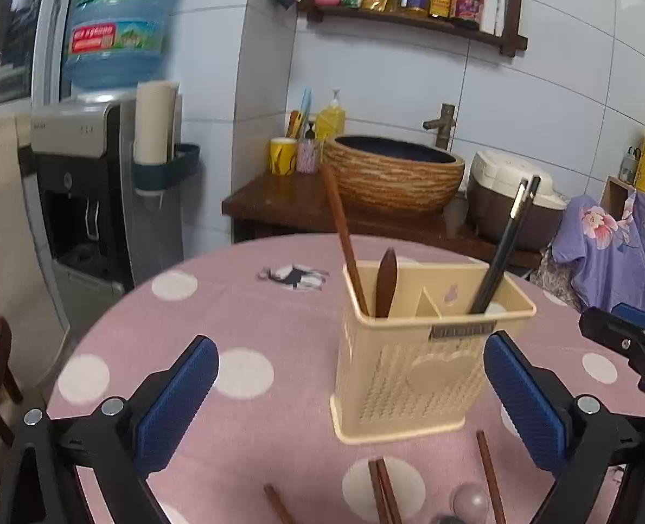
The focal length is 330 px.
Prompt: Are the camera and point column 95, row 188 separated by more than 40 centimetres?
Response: Yes.

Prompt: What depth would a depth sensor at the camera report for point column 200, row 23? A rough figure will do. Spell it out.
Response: Sixty-two centimetres.

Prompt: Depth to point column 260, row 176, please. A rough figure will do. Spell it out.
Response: Ninety-six centimetres.

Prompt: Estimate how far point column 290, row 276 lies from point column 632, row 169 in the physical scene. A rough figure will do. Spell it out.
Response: One hundred twenty-eight centimetres.

